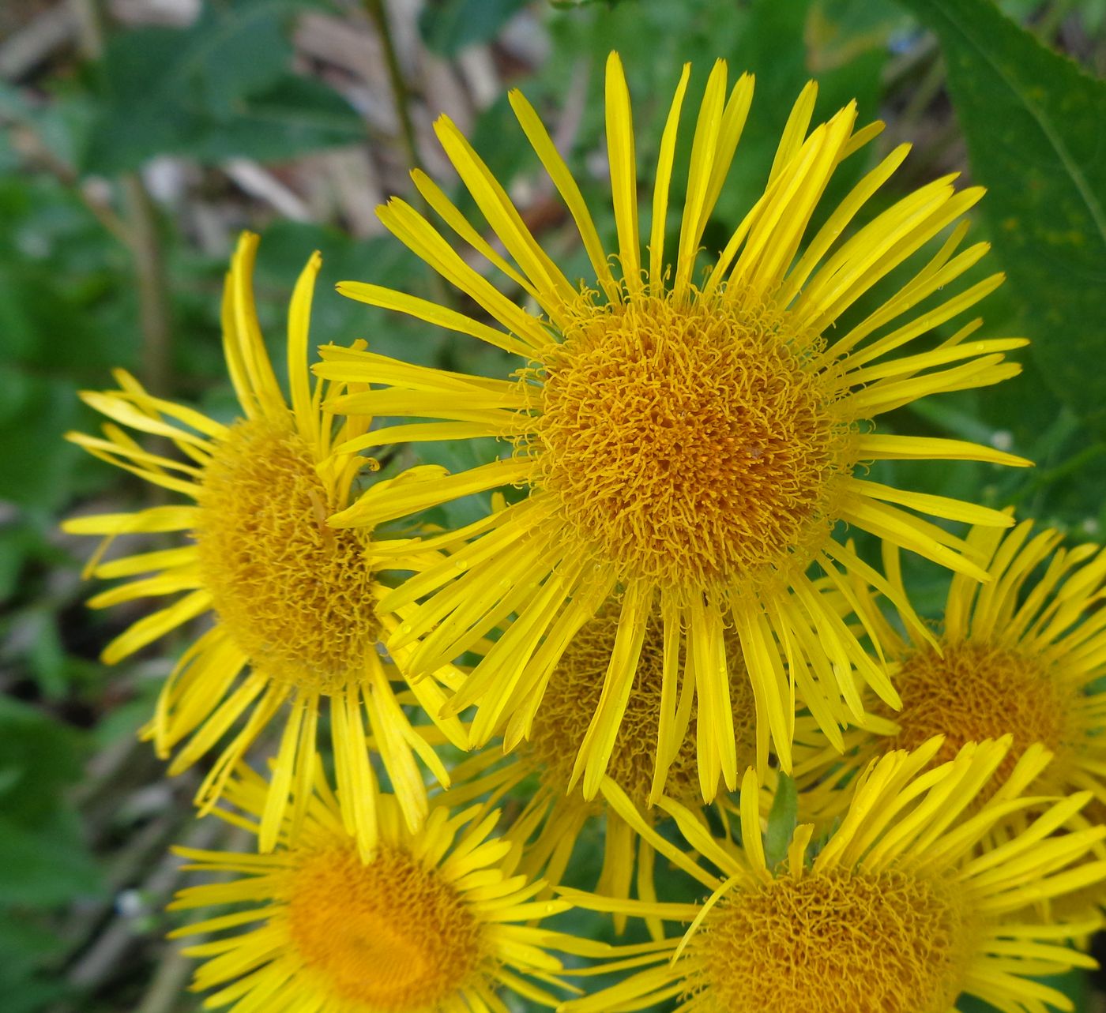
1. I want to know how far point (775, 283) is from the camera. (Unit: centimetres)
approx. 15.0 cm
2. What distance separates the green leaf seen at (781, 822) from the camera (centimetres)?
approx. 14.7 cm
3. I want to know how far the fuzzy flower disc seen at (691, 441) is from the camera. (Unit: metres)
approx. 0.146 m
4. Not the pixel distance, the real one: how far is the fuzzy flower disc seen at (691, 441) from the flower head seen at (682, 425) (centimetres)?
approx. 0.2 cm
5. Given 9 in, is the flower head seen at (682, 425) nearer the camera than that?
yep
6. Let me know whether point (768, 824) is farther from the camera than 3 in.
yep
